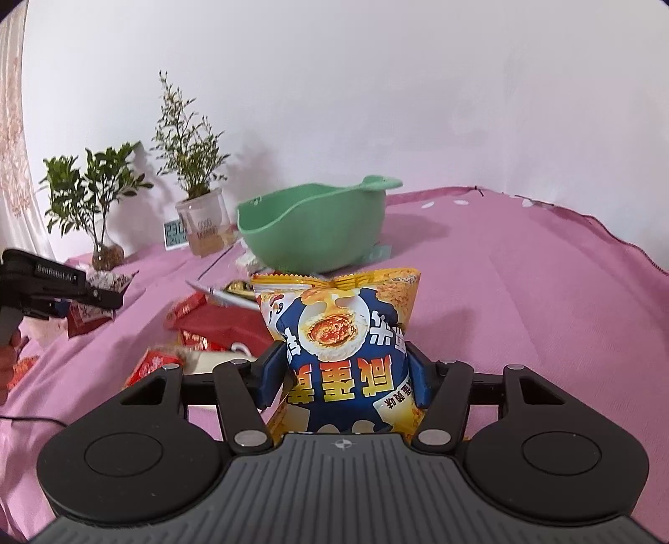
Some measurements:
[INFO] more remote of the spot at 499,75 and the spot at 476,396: spot at 499,75
